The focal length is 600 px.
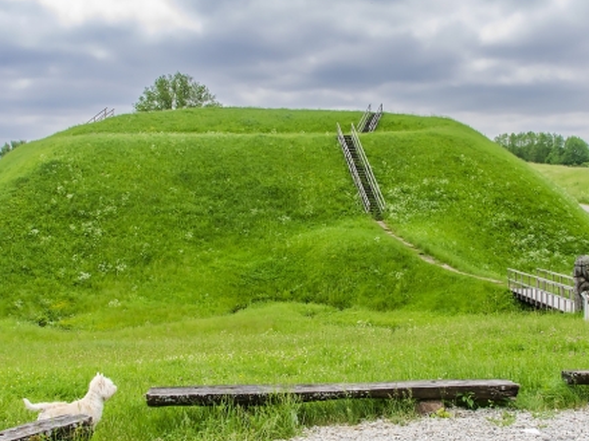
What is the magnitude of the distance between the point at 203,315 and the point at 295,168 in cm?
1946

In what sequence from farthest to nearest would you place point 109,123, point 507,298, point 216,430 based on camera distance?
point 109,123 → point 507,298 → point 216,430

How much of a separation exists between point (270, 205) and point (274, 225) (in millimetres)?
2771

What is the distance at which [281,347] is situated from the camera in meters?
16.3

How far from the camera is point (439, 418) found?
8489 millimetres

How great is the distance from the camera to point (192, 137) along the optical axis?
169 ft

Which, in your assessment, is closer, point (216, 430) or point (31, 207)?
point (216, 430)

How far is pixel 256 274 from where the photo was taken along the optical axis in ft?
115

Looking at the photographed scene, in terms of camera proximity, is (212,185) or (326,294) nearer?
(326,294)

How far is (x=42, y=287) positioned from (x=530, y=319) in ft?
83.1

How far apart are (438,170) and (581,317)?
27.3 metres

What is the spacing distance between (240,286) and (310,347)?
19095mm

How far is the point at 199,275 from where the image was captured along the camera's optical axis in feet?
115

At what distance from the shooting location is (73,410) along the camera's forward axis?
807 cm

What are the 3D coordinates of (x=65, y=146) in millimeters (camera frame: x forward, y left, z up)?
(48070, 18148, 5840)

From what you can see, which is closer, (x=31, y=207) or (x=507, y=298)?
(x=507, y=298)

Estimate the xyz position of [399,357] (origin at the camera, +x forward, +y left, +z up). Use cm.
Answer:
(1258, -220, -287)

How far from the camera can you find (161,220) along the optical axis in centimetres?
4014

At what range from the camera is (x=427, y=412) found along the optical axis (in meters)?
8.76

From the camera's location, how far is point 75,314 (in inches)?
1244

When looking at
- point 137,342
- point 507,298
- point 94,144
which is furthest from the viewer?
point 94,144

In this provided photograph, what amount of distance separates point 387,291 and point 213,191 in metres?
17.2

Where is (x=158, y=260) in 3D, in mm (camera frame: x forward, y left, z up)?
(36214, 8103, -2410)
